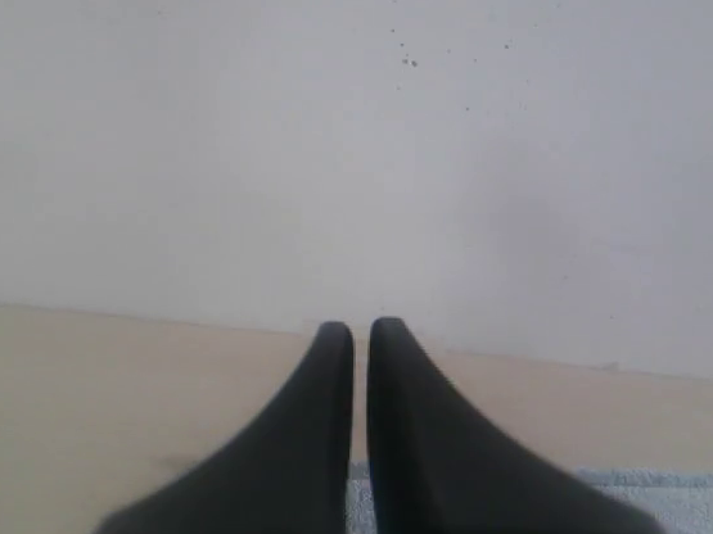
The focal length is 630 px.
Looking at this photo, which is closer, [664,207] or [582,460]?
[582,460]

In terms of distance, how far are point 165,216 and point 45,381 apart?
199 millimetres

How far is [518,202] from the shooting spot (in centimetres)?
67.9

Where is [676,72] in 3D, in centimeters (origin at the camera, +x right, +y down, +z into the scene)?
(32.4, -19.7, 63.3)

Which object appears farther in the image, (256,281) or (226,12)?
(256,281)

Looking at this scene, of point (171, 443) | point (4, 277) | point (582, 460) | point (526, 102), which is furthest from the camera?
point (4, 277)

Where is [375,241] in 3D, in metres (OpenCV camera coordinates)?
(0.021, -0.028, 0.692)

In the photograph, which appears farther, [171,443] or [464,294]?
[464,294]

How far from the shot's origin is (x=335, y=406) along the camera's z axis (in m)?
0.085

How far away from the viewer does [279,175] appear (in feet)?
2.172

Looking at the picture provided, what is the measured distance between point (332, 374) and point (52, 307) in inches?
27.50

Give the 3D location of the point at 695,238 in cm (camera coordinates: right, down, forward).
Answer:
(37.3, -3.2, 69.9)

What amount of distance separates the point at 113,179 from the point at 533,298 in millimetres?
475

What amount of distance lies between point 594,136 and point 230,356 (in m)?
0.442

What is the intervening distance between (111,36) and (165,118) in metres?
0.091

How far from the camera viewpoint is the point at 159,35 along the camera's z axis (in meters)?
0.610

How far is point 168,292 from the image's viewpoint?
0.706m

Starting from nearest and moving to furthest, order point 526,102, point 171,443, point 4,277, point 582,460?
1. point 171,443
2. point 582,460
3. point 526,102
4. point 4,277

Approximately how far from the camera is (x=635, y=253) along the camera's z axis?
2.308ft

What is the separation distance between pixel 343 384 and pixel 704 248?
0.725m

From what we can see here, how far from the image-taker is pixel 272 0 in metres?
0.601

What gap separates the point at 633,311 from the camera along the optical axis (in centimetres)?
72.9

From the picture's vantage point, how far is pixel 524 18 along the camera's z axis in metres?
0.612
